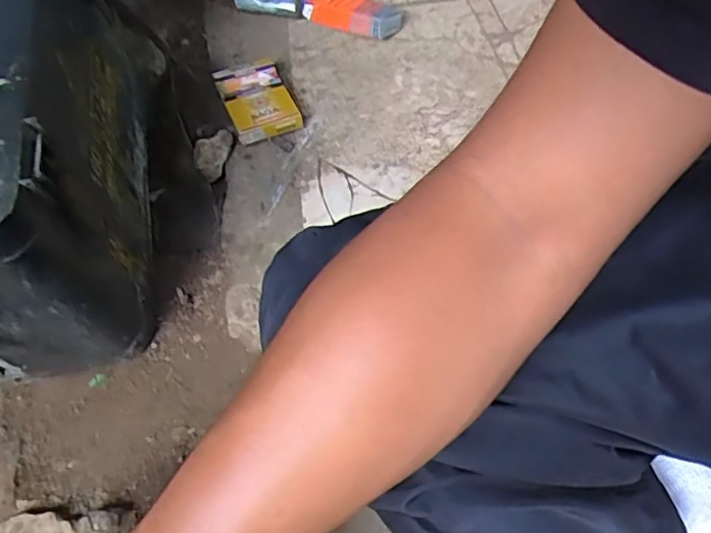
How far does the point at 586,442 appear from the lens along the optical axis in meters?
0.300

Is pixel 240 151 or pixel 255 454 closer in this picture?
pixel 255 454

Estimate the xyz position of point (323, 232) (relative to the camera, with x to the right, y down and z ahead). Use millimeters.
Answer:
(-17, -19, 341)

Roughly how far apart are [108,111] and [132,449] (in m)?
0.290

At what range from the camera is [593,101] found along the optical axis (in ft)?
0.698

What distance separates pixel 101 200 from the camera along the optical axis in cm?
49.4

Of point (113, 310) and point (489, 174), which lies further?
point (113, 310)

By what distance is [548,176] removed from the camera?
0.226 m

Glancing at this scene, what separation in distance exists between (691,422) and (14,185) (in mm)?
397

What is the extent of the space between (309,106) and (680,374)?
468 mm

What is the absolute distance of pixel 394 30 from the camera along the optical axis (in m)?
0.698

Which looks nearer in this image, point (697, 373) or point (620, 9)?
point (620, 9)

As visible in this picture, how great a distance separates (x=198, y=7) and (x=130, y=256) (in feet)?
1.147

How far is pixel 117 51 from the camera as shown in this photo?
0.597m

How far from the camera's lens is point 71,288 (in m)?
0.436

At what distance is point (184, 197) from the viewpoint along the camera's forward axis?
615 mm

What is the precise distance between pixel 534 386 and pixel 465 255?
9.8 cm

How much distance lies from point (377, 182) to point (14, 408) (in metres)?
0.385

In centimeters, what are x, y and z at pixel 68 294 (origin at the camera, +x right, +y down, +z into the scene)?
(-20.1, 2.0, 43.5)

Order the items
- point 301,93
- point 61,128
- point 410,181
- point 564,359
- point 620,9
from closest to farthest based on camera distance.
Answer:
point 620,9 → point 564,359 → point 61,128 → point 410,181 → point 301,93

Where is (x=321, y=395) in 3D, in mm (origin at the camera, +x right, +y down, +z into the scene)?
(-13, 51, 243)

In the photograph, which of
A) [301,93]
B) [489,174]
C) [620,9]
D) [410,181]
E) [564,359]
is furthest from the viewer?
[301,93]

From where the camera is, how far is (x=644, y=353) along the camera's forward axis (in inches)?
12.18
